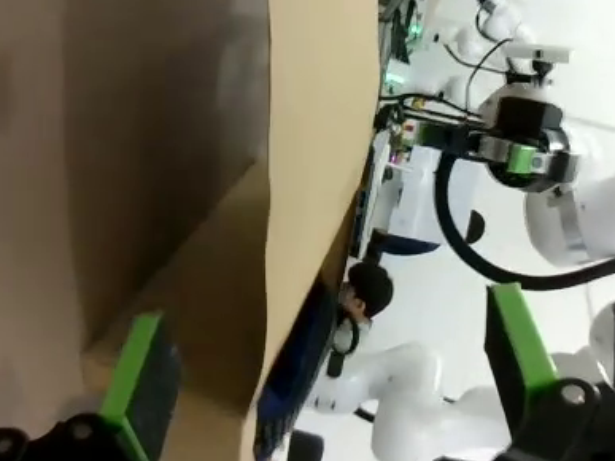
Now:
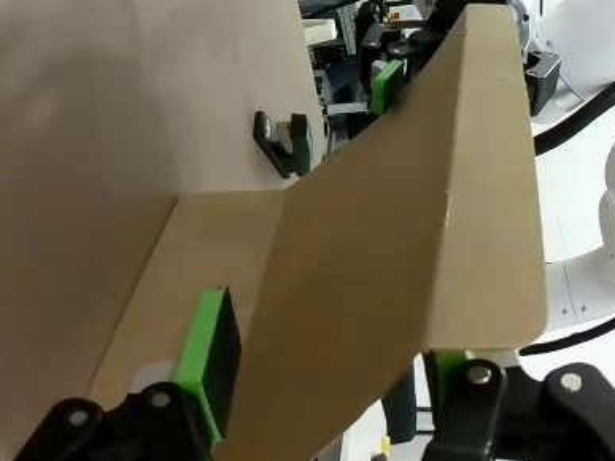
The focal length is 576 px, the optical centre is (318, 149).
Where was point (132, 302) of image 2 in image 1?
[207, 217]
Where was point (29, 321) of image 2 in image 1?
[148, 171]
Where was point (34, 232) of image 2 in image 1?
[182, 99]
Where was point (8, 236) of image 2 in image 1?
[170, 86]
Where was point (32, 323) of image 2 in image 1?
[149, 174]
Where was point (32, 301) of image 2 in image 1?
[157, 155]
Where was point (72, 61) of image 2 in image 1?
out of view
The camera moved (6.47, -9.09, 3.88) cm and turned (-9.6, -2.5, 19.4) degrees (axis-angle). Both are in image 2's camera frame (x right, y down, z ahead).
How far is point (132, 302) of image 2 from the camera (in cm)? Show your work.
Match in image 1: (207, 217)
Lens distortion: too large to triangulate
Depth by eye ≈ 32.7 cm
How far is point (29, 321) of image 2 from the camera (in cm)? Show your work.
Match in image 1: (148, 171)
Lens distortion: too large to triangulate
Depth by eye ≈ 24.0 cm
